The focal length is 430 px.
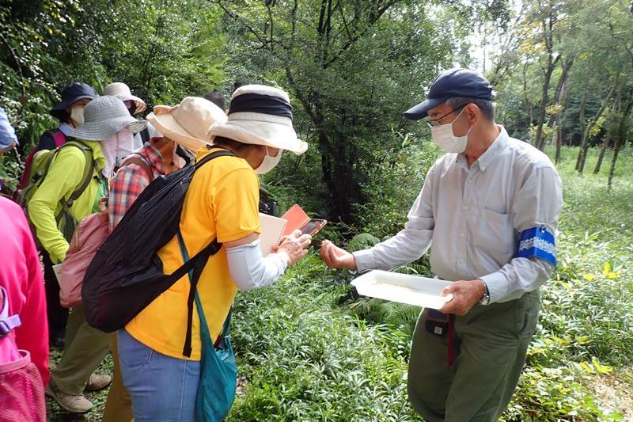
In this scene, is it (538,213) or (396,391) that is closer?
(538,213)

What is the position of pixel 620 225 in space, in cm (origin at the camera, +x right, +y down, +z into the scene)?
(717, 34, 1017)

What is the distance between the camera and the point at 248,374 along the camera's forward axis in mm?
3609

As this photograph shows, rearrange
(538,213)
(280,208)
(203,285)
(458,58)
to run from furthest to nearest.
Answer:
(458,58), (280,208), (538,213), (203,285)

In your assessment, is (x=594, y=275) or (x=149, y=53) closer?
(x=594, y=275)

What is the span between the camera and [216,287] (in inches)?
66.3

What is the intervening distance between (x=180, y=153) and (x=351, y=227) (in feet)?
19.3

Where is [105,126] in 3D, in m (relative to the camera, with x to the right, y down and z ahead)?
(-1.35, -0.54, 2.77)

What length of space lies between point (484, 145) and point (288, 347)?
7.89ft

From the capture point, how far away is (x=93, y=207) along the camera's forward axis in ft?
9.44

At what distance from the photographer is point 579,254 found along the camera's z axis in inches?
249

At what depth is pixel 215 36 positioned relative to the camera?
42.8 feet

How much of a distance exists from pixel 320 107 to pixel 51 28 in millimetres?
5121

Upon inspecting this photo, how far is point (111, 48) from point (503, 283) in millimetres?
7781

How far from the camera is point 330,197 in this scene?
1023 cm

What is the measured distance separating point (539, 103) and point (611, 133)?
43.5 ft

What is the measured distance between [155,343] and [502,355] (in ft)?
5.30

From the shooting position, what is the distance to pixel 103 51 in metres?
7.34

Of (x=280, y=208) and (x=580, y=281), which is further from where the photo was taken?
(x=280, y=208)

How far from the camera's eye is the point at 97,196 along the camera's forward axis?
9.45 feet

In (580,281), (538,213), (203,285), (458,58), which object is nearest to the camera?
(203,285)

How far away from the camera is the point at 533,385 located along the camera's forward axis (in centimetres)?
341

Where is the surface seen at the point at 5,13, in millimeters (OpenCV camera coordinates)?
(-3485, -2205, 4832)
